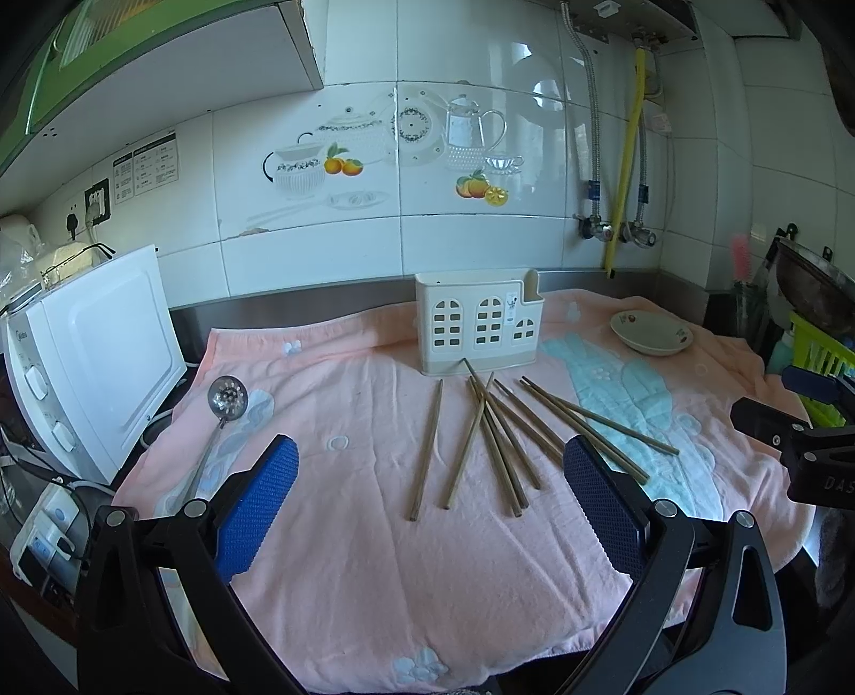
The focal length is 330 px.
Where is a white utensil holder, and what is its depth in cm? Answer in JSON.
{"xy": [482, 317], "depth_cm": 46.5}
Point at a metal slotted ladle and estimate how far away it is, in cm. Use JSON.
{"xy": [227, 394], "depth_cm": 39.5}
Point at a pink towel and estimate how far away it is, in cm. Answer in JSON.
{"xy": [366, 599], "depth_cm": 19.7}
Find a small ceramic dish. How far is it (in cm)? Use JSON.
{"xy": [651, 334], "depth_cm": 57.7}
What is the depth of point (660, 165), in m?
0.568
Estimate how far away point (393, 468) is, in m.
0.331
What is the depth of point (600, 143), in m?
0.528
